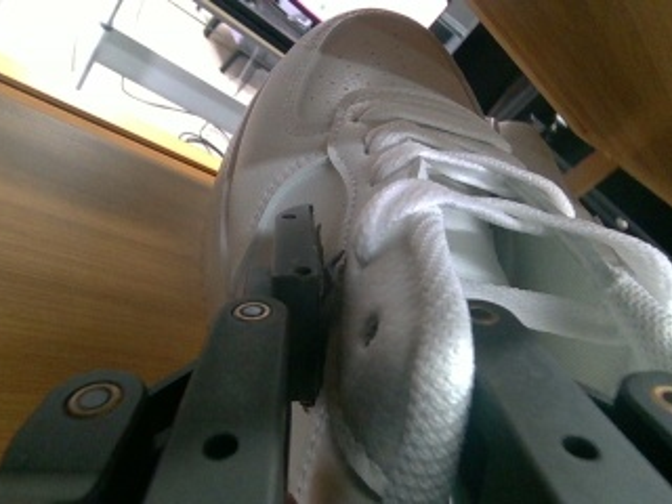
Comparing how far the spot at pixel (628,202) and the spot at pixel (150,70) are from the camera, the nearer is the spot at pixel (628,202).
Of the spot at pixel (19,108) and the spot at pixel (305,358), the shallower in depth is the spot at pixel (305,358).
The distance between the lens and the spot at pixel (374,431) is 0.069 m.
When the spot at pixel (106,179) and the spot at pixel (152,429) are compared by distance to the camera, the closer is the spot at pixel (152,429).
